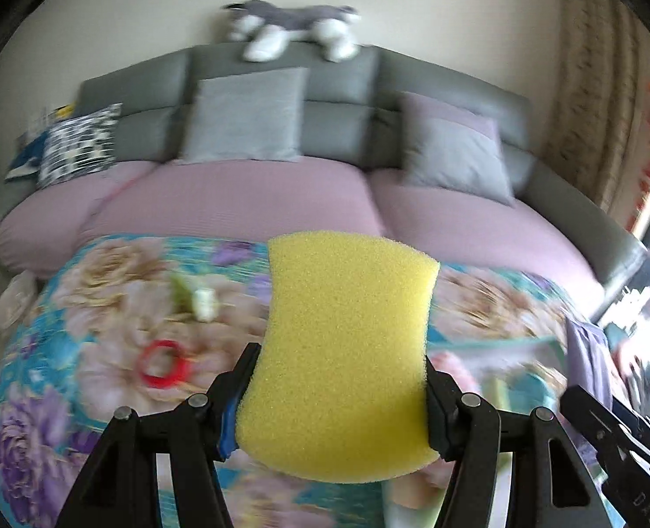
I want to know how far the surface at (x=192, y=150) is from the camera.
A) 32.9 centimetres B) 106.6 centimetres C) 48.7 centimetres D) 72.0 centimetres
D
I want to know how far the surface at (x=140, y=331) is from the camera.
A) 7.2 centimetres B) 26.2 centimetres C) 17.0 centimetres D) 11.1 centimetres
B
I want to know how far the surface at (x=426, y=194) is from the camera.
A) 40.2 centimetres B) 68.9 centimetres
B
I want to know how far the surface at (x=357, y=466) is from the camera.
A) 3.9 centimetres B) 6.5 centimetres
B
